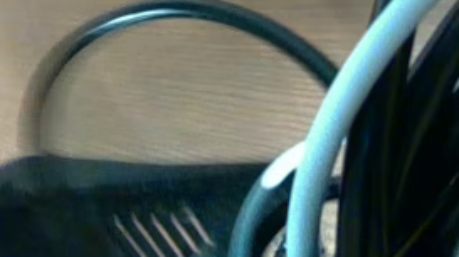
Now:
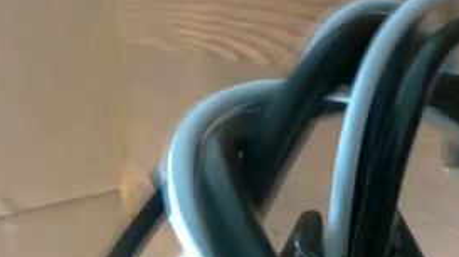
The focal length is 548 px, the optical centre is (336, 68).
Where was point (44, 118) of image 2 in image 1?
out of view
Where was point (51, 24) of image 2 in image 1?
out of view
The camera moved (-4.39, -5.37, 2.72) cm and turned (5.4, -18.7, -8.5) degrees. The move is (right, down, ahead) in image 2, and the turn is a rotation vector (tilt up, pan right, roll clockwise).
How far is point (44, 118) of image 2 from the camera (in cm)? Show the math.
Match in image 1: out of view, so can't triangulate
Depth by eye ≈ 83.2 cm
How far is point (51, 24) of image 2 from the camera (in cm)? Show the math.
Match in image 1: out of view, so can't triangulate
Depth by eye ≈ 82.1 cm
